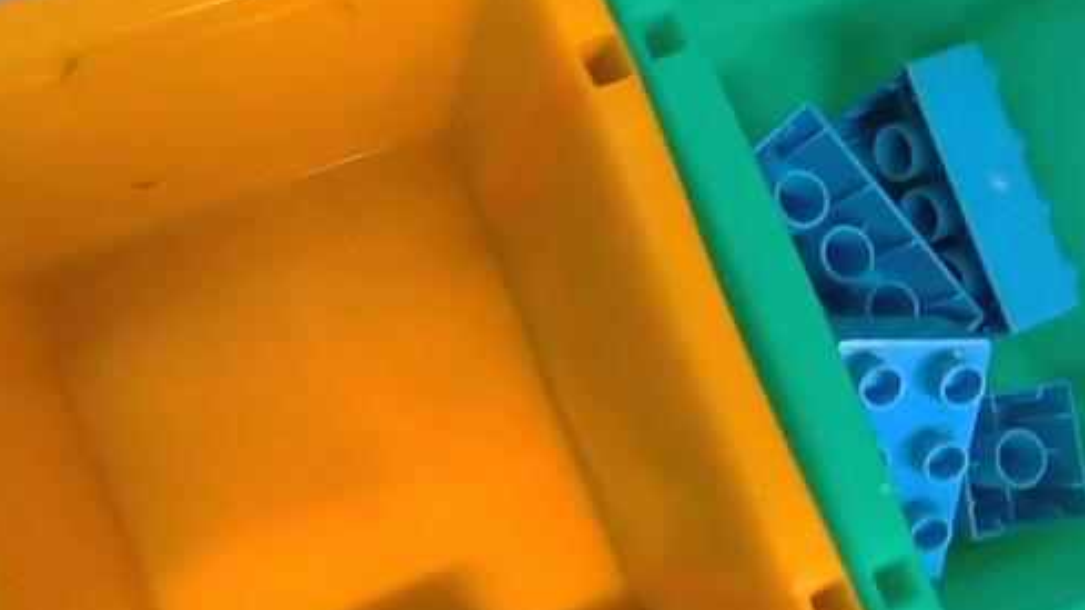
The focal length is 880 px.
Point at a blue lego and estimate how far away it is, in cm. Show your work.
Pixel: (933, 134)
Edges: (899, 77), (1069, 309)
Apparent size = √((1069 - 899)² + (309 - 77)²) = 288 px
Real size ≈ 6.4 cm
Depth = focal length · real size / apparent size = 880 · 6.4 / 288 = 19.6 cm
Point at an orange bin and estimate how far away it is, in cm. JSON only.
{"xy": [251, 311], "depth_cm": 19.3}
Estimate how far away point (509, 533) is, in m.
0.199
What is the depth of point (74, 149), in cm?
14.3
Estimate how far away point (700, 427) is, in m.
0.134
